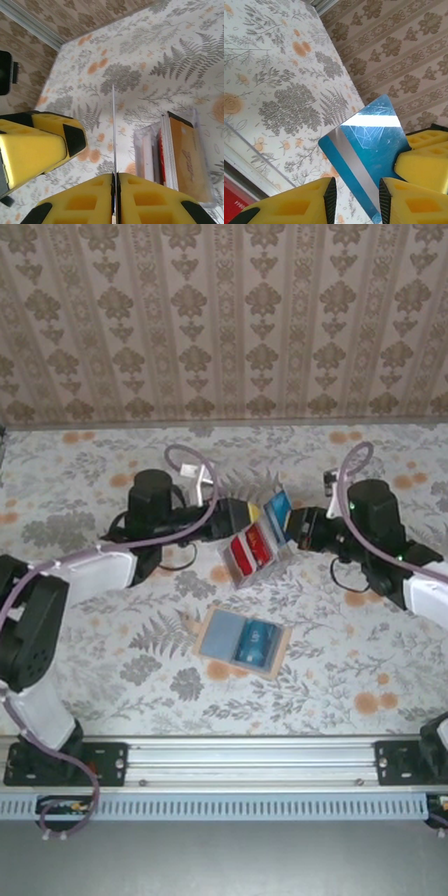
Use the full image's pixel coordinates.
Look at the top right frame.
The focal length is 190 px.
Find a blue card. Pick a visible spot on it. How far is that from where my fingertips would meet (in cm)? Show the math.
Where the fingertips would meet: at (358, 185), depth: about 9.4 cm
Blue card: at (365, 145), depth: about 12.4 cm
Forward = object depth - fingertip depth = 12.4 - 9.4 = 3.0 cm
Right of the fingertips: about 0.5 cm
Down from the fingertips: about -1.5 cm
Total distance = sqrt(forward^2 + right^2 + down^2) = sqrt(3.0^2 + 0.5^2 + (-1.5)^2) = 3.4 cm
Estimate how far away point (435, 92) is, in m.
0.622
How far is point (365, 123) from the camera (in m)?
0.121
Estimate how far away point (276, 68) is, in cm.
34.8
